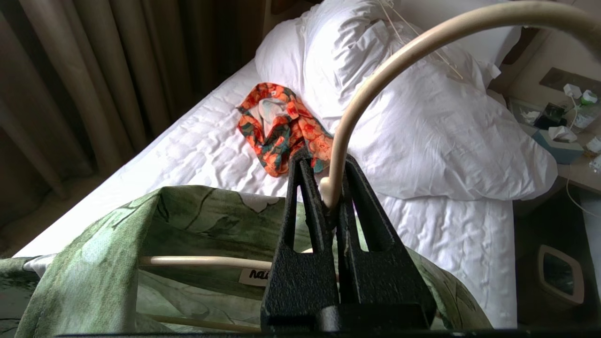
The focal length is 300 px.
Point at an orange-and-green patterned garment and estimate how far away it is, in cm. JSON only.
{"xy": [281, 126], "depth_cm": 95.2}
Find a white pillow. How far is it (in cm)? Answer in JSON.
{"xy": [422, 131], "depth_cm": 88.3}
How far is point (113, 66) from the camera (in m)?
1.290
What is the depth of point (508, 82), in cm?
154.3
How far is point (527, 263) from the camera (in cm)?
129.2
